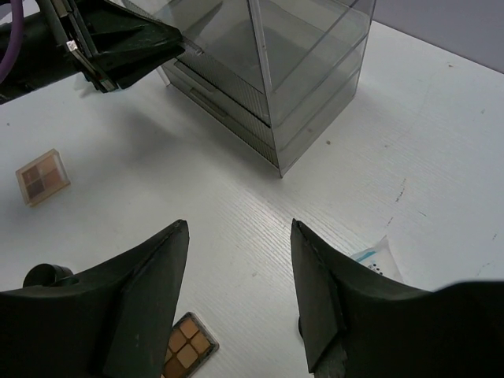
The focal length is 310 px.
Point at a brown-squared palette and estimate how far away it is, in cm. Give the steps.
Position in the image: (42, 177)
Opposite edges: (21, 190), (62, 165)
Apparent span = √((62 - 21)² + (190 - 165)²) = 48 px
Real span ≈ 7.1 cm
Distance from the camera = focal length × real span / apparent span = 310 × 7.1 / 48 = 45.9 cm
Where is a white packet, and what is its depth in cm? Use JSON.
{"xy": [376, 257], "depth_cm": 31.7}
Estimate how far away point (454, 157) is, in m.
0.378
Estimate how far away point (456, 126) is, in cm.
39.2
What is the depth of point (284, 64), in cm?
25.0
